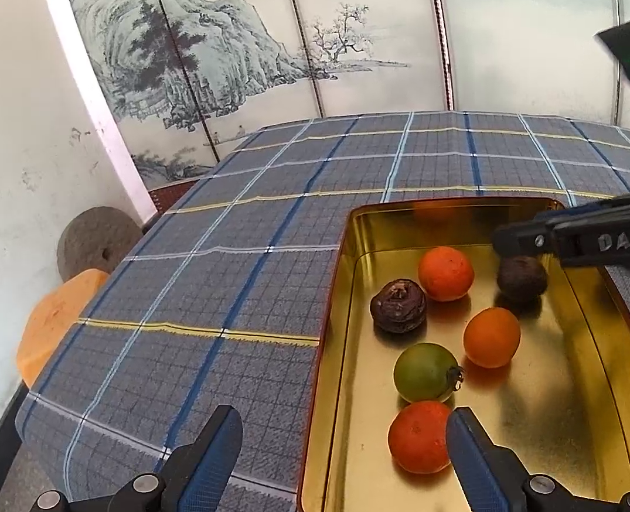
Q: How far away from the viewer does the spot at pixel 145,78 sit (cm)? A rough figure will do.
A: Estimated at 128 centimetres.
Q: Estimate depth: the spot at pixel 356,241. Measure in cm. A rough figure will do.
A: Close to 29 centimetres.
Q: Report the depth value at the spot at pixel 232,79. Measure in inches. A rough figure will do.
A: Roughly 48 inches.
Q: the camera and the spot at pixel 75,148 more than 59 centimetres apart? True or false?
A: true
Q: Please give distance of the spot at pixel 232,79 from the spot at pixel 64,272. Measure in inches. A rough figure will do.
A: The distance is about 41 inches.
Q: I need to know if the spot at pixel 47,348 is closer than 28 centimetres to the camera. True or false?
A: false
